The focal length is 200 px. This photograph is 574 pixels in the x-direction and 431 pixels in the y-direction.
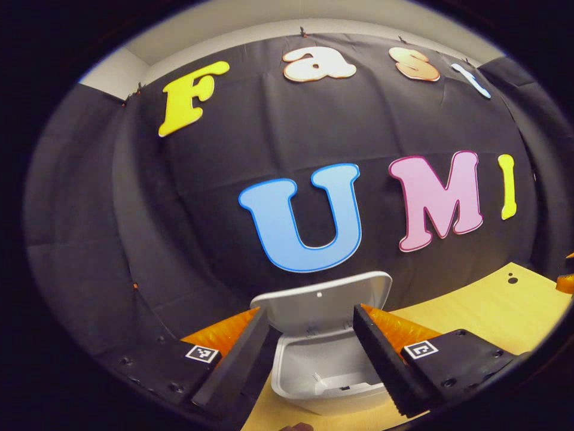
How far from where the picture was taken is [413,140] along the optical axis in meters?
0.41

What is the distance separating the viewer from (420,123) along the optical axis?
1.286ft

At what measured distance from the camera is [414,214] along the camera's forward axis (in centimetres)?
45.5

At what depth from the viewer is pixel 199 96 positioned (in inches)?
17.89

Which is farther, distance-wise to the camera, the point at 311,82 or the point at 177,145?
the point at 177,145

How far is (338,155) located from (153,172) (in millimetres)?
597

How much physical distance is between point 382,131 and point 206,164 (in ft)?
1.66

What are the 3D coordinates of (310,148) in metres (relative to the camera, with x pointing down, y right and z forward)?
(-0.200, 0.058, 0.473)

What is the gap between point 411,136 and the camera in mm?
410

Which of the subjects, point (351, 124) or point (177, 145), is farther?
point (177, 145)

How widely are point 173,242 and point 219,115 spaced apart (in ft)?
1.58

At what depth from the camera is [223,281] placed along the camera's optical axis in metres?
0.61

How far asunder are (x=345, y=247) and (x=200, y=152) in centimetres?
52.8

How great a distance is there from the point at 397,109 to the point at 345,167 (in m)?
0.27

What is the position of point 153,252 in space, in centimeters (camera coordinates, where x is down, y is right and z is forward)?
(13.5, -45.2, 51.9)

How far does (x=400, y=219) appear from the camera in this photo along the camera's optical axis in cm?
47.2

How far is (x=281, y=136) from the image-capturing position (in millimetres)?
473

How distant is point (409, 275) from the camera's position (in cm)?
51.6

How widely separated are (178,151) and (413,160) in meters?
0.70

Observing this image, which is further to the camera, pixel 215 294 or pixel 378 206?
pixel 215 294

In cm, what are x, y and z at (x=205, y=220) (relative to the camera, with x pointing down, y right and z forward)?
(1.6, -25.3, 55.3)
